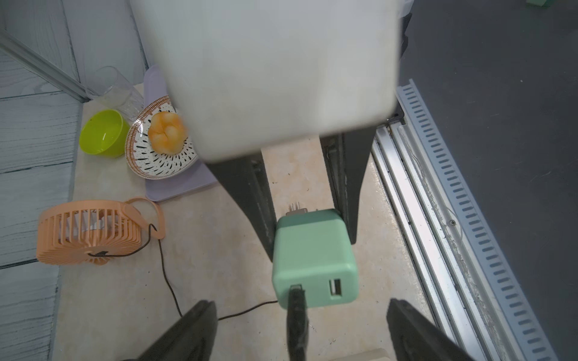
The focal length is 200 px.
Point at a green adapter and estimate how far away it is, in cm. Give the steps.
Location: (314, 260)
Endpoints: (273, 265), (352, 253)
Apparent size = √((352 - 273)² + (265 - 253)²) = 80 px
Physical size ≈ 3.8 cm
Depth = focal length × physical size / apparent size = 200 × 3.8 / 80 = 9.5 cm
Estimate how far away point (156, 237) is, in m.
0.395
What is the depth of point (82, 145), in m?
0.458
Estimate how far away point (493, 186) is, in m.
0.348
